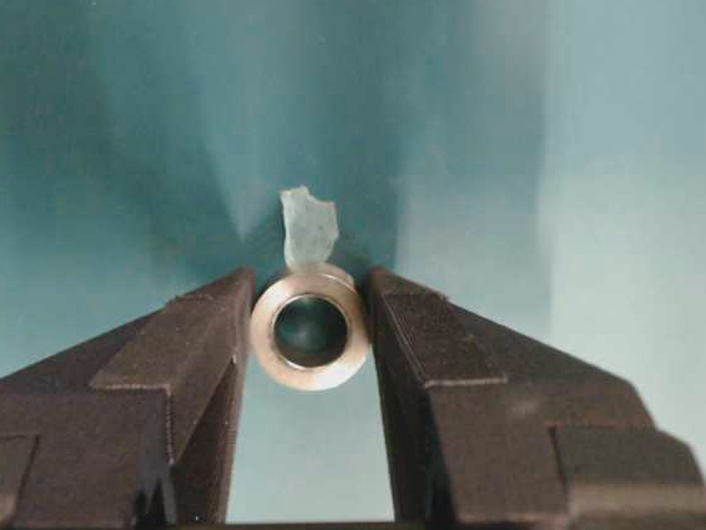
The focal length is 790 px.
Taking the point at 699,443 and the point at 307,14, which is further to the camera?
the point at 699,443

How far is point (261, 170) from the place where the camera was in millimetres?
165

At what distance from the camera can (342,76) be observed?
161 millimetres

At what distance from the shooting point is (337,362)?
0.567 feet

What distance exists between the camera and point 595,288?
174 millimetres

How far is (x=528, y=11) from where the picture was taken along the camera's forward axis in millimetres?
159

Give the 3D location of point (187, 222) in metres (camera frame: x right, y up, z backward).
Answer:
(-0.035, 0.009, -0.167)

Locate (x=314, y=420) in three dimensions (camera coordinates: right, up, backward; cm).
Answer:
(-0.9, -3.5, -17.9)

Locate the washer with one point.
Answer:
(311, 375)

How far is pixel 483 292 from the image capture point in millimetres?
173

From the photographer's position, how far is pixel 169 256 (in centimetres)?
16.9

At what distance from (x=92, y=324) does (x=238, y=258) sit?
0.116 feet

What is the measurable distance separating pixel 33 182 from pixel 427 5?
0.089m

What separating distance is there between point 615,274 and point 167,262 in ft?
0.317

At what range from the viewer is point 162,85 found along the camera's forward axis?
0.160 metres

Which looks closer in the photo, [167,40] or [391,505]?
[167,40]

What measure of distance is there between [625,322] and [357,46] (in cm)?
8.3
